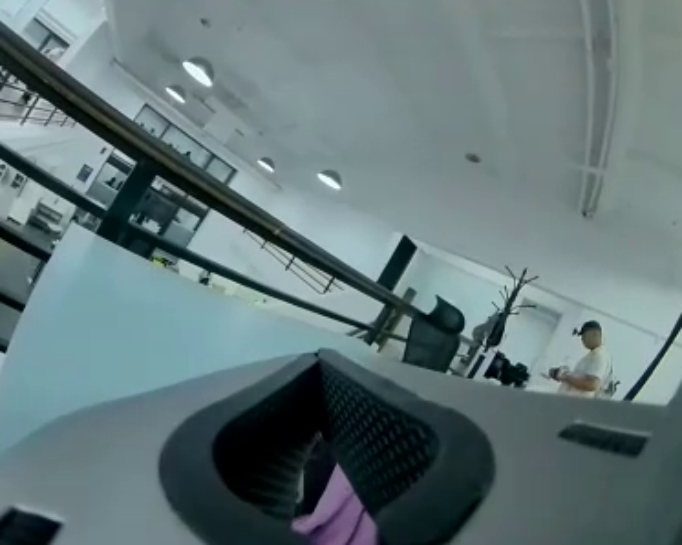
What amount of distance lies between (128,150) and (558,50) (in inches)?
124.95

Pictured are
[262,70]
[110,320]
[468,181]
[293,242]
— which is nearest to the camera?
[110,320]

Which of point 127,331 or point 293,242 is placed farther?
point 293,242

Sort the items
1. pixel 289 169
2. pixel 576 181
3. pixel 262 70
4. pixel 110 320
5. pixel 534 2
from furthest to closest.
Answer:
1. pixel 289 169
2. pixel 262 70
3. pixel 576 181
4. pixel 534 2
5. pixel 110 320

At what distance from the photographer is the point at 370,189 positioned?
5.216 m

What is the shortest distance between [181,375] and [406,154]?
15.012 feet

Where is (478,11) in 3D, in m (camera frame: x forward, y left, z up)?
(1.654, -1.300, 2.228)

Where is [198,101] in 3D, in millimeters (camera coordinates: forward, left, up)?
(4495, 2928, 3389)

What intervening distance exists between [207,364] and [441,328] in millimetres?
1564

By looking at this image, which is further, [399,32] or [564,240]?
[564,240]

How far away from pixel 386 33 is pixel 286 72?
188.8 cm

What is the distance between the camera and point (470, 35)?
6.290 ft

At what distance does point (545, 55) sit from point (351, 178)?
402.4 centimetres

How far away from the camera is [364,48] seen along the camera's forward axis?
2.588 metres

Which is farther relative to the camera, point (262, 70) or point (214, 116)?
point (214, 116)

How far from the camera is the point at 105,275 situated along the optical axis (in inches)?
16.09

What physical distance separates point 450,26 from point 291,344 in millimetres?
3015

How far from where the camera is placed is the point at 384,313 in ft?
5.416

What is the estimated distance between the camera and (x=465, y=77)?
2430mm

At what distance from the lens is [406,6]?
1.879m

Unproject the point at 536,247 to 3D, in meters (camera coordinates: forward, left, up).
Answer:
(3.893, -3.053, 0.264)

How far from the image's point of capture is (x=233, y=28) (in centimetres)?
281.5

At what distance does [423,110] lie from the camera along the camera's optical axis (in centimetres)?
319.8
